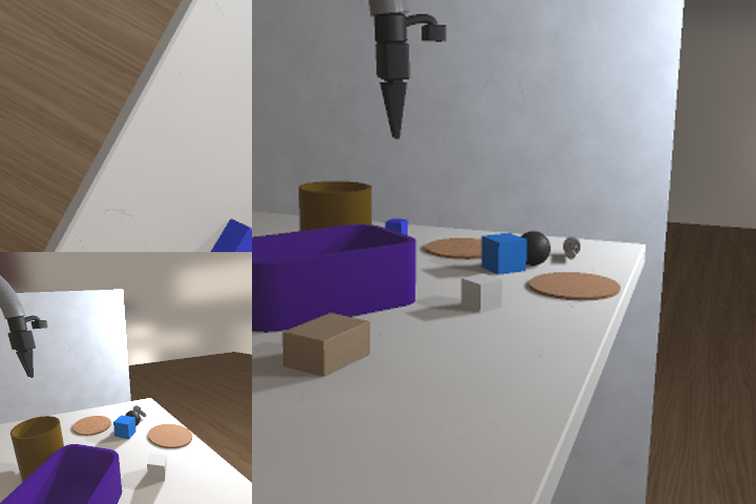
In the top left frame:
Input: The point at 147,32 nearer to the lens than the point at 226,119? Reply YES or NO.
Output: NO
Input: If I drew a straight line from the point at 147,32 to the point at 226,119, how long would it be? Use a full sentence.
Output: A straight line from the point at 147,32 to the point at 226,119 would be 85.2 centimetres long.
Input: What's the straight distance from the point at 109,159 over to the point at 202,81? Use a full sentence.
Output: The distance of the point at 109,159 from the point at 202,81 is about 6.6 centimetres.
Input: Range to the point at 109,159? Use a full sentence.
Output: In camera coordinates, the point at 109,159 has a depth of 27.1 centimetres.
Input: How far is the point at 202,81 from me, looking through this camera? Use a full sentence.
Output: Looking through the camera, the point at 202,81 is about 28.2 centimetres away.
